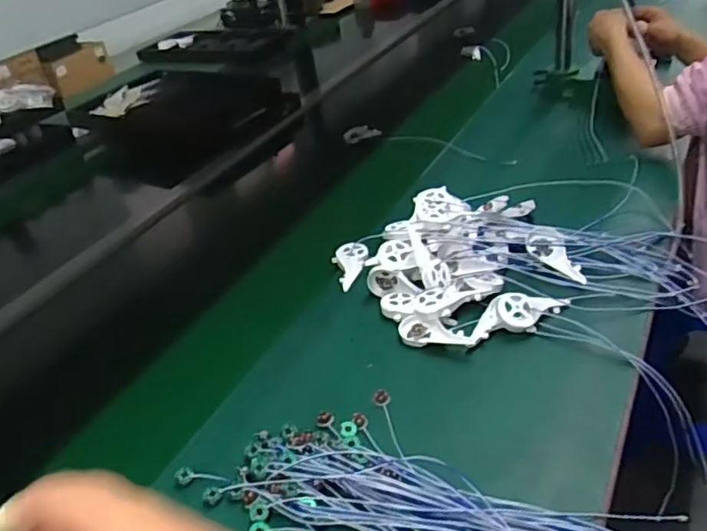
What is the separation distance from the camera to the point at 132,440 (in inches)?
31.26

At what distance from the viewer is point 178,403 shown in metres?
0.868

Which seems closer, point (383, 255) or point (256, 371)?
point (256, 371)

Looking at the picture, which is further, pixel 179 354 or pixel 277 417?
pixel 179 354

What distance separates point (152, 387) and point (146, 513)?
0.586 metres

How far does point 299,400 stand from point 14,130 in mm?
1084

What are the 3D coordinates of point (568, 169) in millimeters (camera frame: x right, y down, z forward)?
(347, -154, 978)

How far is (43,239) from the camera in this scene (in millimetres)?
1430

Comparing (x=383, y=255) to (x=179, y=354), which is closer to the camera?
(x=383, y=255)

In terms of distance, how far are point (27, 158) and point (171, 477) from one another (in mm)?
1064

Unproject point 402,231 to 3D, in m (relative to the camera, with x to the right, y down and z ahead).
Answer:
(0.063, -0.044, 0.785)

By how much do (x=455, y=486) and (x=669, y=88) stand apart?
70.4 cm

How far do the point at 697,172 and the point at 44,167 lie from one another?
135.4 centimetres

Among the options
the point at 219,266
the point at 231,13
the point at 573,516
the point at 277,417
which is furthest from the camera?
the point at 231,13

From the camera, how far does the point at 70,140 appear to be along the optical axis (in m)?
1.440

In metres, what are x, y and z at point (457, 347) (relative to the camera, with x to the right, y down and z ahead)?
(0.117, 0.092, 0.682)

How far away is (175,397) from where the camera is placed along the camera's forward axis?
869 mm

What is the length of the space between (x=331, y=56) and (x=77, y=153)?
1119 millimetres

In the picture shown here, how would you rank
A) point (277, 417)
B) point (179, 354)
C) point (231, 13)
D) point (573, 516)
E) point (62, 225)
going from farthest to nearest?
point (231, 13) > point (62, 225) > point (179, 354) > point (277, 417) > point (573, 516)

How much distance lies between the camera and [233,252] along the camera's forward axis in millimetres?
1721

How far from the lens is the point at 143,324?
169.6 centimetres

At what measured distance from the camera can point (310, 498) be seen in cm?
53.2

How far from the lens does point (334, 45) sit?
2245mm
